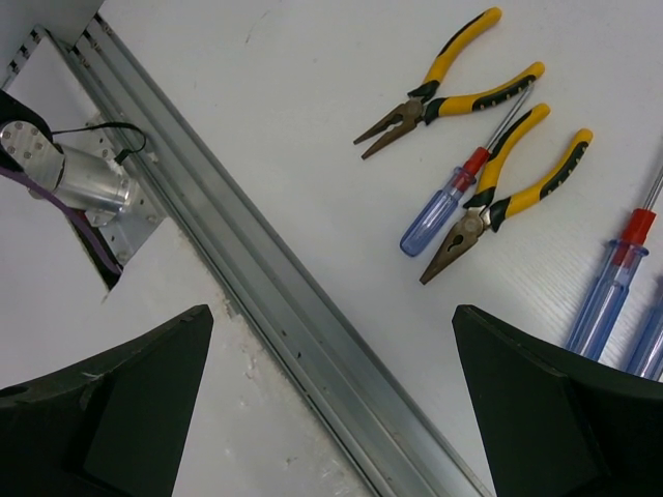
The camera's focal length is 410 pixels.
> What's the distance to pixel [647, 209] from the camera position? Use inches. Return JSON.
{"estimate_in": 10.8}
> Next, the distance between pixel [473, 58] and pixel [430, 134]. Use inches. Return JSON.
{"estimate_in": 2.9}
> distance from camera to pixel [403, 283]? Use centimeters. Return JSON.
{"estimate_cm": 34.4}
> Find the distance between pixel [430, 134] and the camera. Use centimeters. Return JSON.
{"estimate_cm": 35.1}
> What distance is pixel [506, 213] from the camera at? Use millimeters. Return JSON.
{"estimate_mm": 310}
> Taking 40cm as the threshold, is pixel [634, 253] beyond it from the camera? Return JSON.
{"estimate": false}
